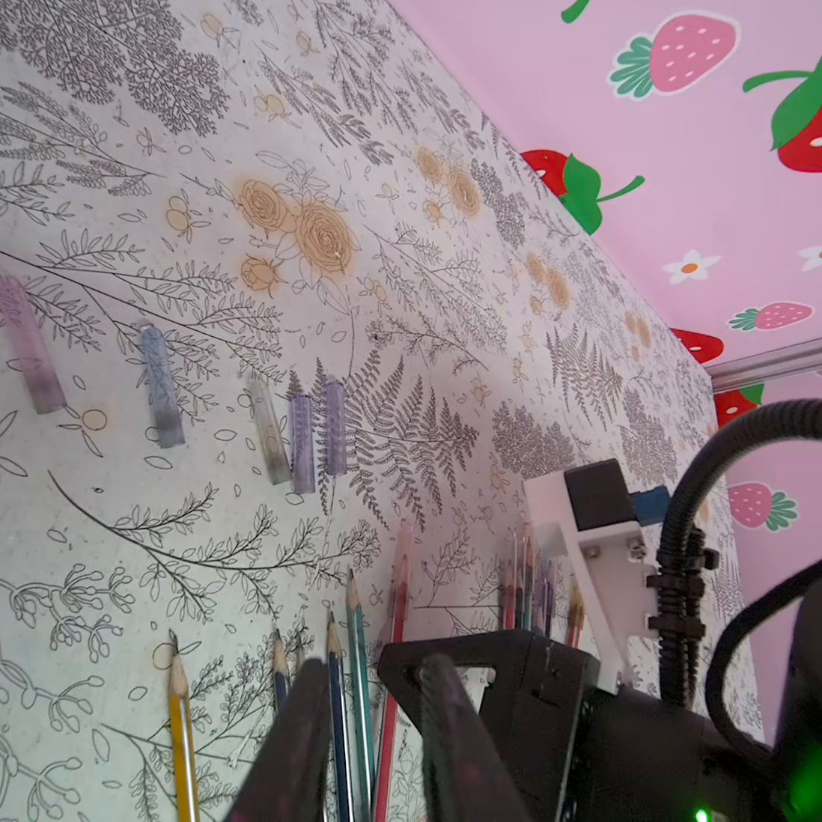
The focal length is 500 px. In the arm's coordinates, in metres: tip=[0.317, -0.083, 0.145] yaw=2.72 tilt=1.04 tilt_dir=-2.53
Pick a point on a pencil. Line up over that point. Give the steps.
Pencil: at (183, 742)
Going straight down, the gripper lands at: (149, 637)
Error right in the image ≈ 0.017 m
Error up in the image ≈ -0.034 m
Image right, in the arm's axes = (cos(yaw), sin(yaw)) = (cos(2.72), sin(2.72)) = (-0.912, 0.409)
Image up, in the arm's axes = (-sin(yaw), cos(yaw)) = (-0.409, -0.912)
Move = error right × image right + error up × image up = 0.017 × (-0.912, 0.409) + (-0.034) × (-0.409, -0.912) = (-0.002, 0.038) m
Goal = tip + move = (0.317, -0.083) + (-0.002, 0.038) = (0.315, -0.045) m
Distance to move = √((-0.002)² + 0.038²) = 0.038 m
Lined up to begin with (within 0.02 m)? 0.038 ≥ 0.02, so no
